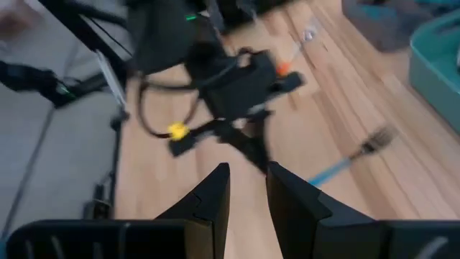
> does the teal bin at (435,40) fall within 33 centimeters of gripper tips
nope
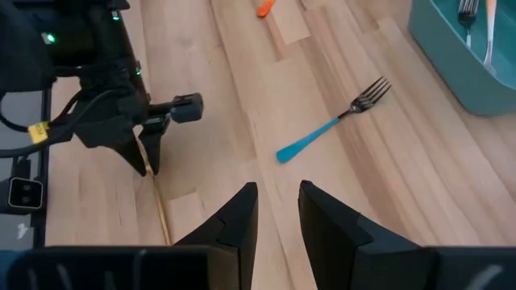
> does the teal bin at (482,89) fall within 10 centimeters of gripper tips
nope
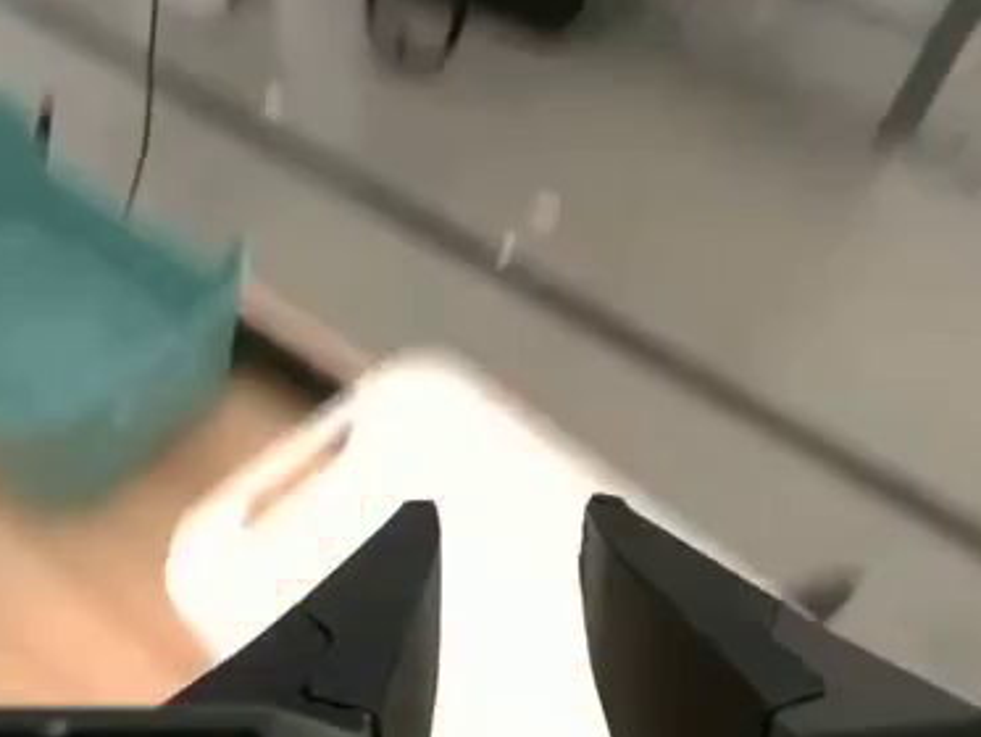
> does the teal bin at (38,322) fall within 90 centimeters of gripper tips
yep
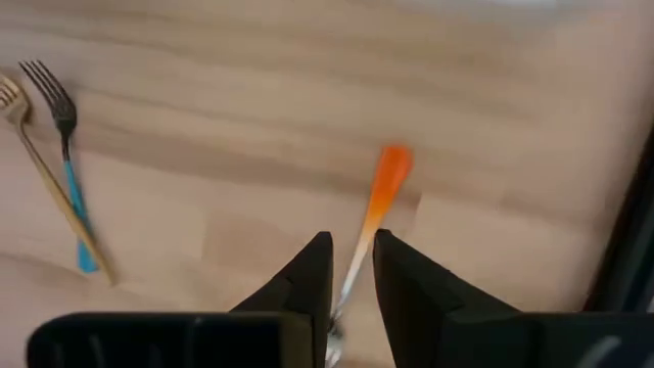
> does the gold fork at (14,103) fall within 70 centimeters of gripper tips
yep
